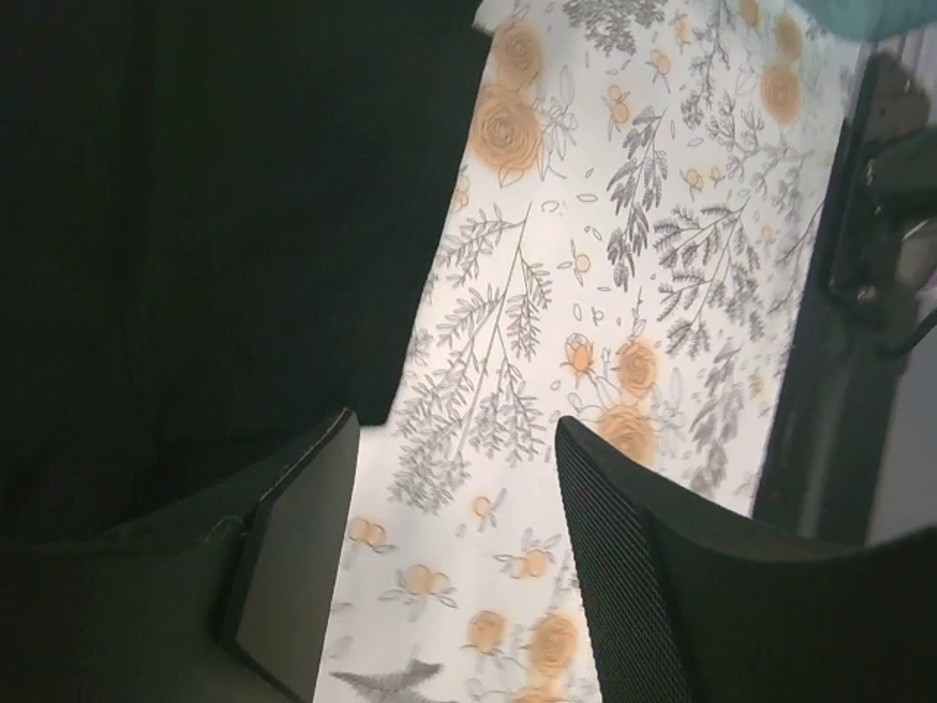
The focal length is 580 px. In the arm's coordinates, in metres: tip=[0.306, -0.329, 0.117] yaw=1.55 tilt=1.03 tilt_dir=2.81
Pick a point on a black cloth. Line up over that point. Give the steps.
Black cloth: pixel (229, 172)
Where the gripper would land: (347, 416)
Error right in the picture ≈ -0.051 m
Error up in the picture ≈ 0.091 m
Picture right, in the arm's axes = (cos(yaw), sin(yaw)) = (cos(1.55), sin(1.55)) = (0.021, 1.000)
Picture up, in the arm's axes = (-sin(yaw), cos(yaw)) = (-1.000, 0.021)
Move = error right · picture right + error up · picture up = -0.051 · (0.021, 1.000) + 0.091 · (-1.000, 0.021) = (-0.092, -0.049) m
Goal = tip + move = (0.306, -0.329) + (-0.092, -0.049) = (0.214, -0.378) m
Length of the move = √((-0.092)² + (-0.049)²) = 0.104 m
Lined up already (within 0.02 m)? 0.104 ≥ 0.02, so no
